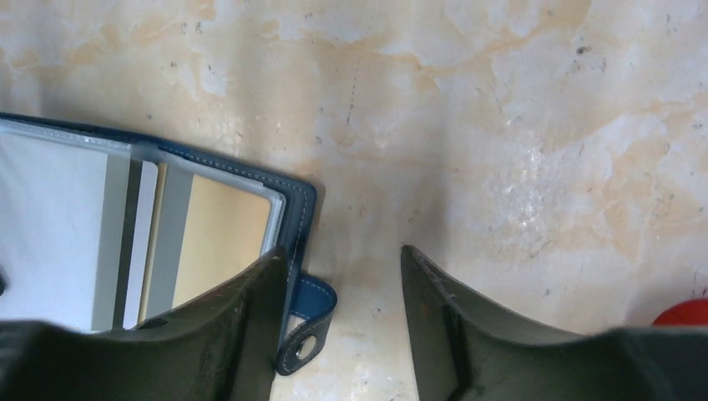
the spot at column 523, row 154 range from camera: 13.5 cm
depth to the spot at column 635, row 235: 13.4 cm
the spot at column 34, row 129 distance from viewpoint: 13.6 cm
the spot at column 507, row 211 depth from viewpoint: 14.0 cm
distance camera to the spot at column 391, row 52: 13.5 cm
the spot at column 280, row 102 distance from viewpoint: 14.7 cm
